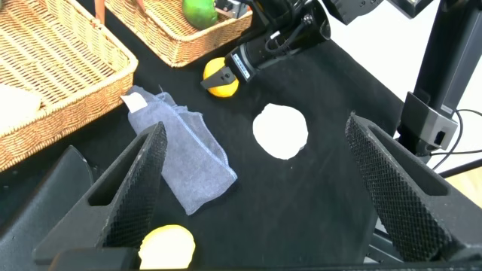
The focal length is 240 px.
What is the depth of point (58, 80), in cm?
35.2
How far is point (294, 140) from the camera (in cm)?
44.3
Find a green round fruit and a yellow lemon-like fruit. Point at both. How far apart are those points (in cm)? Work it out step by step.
Green round fruit: at (198, 13), depth ≈ 49.0 cm
Yellow lemon-like fruit: at (168, 245), depth ≈ 26.3 cm
Gap in the image plane ≈ 36.5 cm
Depth gap = 49.0 − 26.3 = 22.7 cm
Distance = √(gap in the image plane² + depth gap²) = √(36.5² + 22.7²) = 43.0 cm
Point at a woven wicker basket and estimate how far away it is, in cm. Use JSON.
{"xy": [68, 62], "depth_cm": 37.2}
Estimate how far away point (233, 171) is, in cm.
39.2
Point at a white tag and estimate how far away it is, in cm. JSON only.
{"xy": [134, 101], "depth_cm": 35.7}
